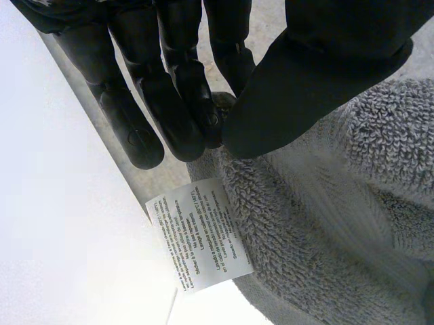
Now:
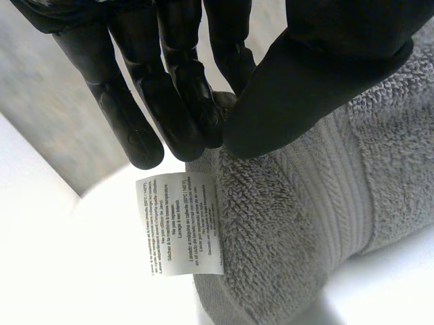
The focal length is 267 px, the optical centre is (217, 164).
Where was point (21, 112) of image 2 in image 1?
[144, 186]
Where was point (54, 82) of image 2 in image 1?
[175, 160]
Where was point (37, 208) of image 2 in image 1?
[147, 285]
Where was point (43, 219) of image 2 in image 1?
[151, 297]
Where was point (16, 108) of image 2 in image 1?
[141, 182]
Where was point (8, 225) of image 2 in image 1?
[124, 303]
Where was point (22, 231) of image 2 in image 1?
[134, 311]
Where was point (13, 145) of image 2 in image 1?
[134, 217]
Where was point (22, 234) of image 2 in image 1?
[133, 314]
